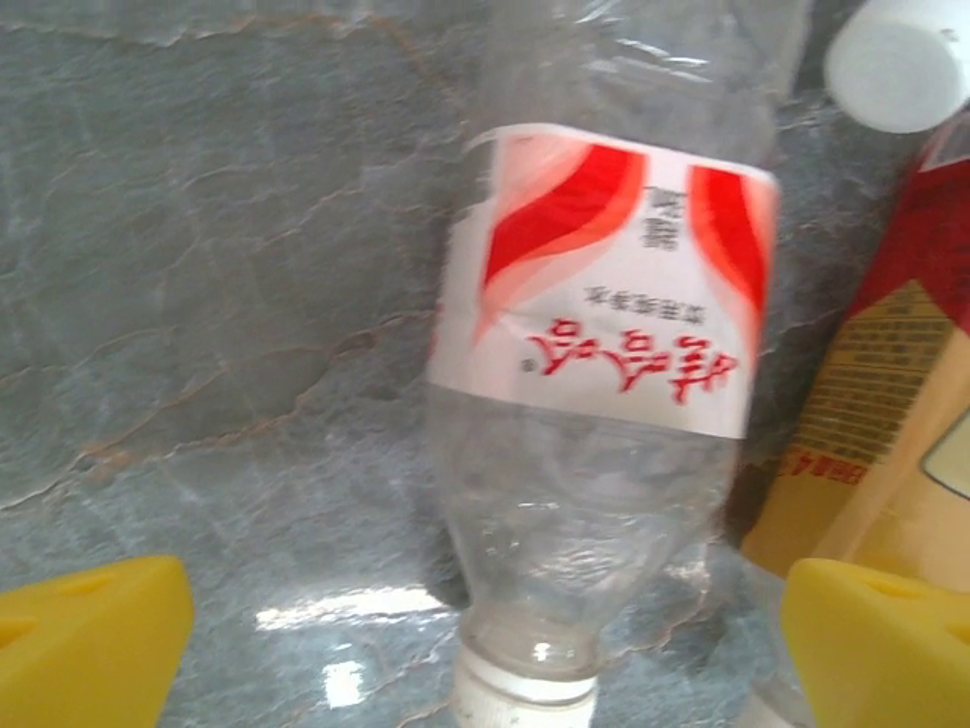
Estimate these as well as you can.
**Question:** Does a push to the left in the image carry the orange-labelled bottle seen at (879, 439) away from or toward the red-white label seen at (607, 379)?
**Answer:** toward

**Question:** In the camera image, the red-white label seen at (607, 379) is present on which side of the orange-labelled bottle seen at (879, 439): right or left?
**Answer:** left

